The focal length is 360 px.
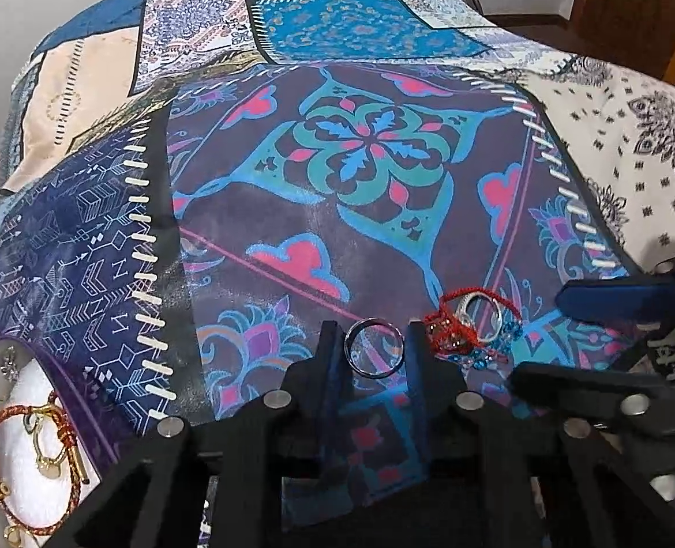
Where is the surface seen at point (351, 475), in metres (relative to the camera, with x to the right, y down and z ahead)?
(0.003, 0.065, 0.101)

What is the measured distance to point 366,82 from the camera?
0.589 feet

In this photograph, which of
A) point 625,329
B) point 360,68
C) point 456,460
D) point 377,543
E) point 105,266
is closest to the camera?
point 456,460

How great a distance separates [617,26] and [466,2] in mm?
925

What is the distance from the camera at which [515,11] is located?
1323 millimetres

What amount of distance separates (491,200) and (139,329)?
15.8 cm

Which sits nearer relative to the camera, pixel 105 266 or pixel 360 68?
pixel 105 266

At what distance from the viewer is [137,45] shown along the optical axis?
372 millimetres

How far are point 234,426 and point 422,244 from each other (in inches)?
3.80

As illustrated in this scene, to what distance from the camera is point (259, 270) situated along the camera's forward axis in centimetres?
13.5

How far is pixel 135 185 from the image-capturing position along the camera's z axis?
0.150 m

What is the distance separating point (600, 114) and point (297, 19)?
405mm

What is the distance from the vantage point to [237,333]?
127 mm

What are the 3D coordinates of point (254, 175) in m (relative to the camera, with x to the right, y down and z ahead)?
(-0.036, -0.041, 0.144)

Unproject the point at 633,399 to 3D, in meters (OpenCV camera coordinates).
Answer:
(0.076, 0.036, 0.065)

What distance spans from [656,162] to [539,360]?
14.5 centimetres

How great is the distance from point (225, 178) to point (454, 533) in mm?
162

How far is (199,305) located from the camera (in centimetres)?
13.2

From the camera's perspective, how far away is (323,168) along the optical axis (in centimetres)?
14.2

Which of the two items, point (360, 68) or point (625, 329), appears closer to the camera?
point (625, 329)

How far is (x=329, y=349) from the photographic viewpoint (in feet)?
0.344

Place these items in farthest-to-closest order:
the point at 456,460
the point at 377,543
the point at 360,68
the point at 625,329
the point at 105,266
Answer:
the point at 360,68 > the point at 105,266 > the point at 625,329 > the point at 377,543 > the point at 456,460

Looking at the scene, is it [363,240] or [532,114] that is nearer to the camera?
[363,240]
